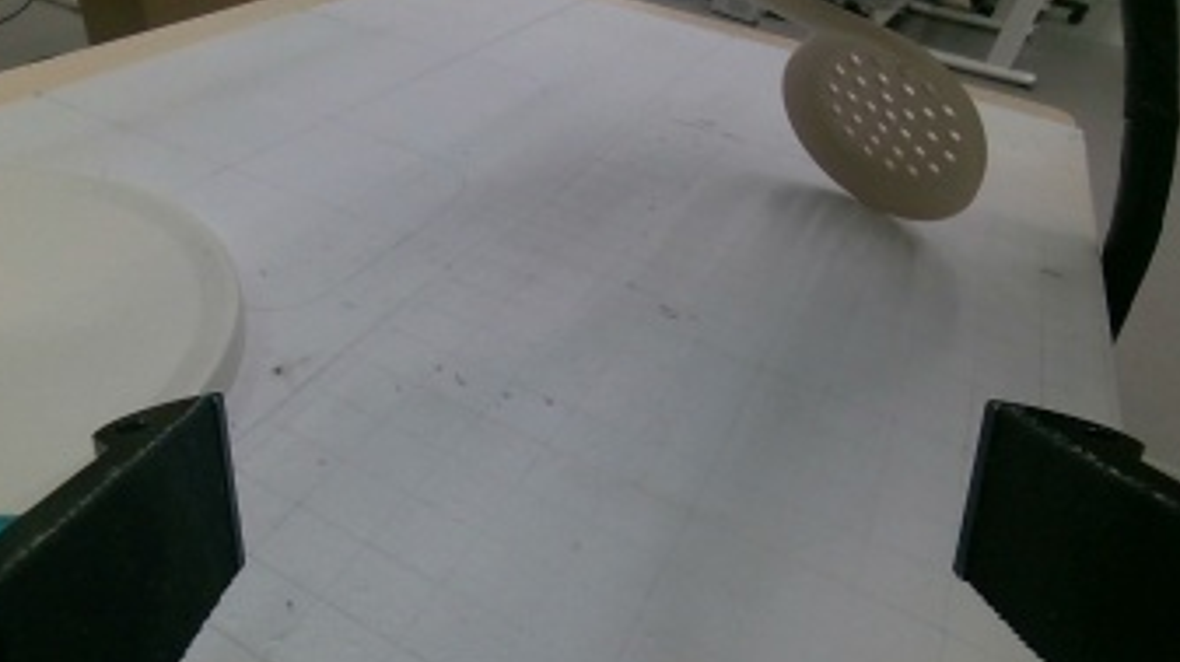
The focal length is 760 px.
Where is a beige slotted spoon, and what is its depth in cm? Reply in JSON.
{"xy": [884, 117], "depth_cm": 33.7}
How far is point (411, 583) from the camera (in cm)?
18.8
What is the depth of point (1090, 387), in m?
0.284
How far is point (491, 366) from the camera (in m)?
0.255
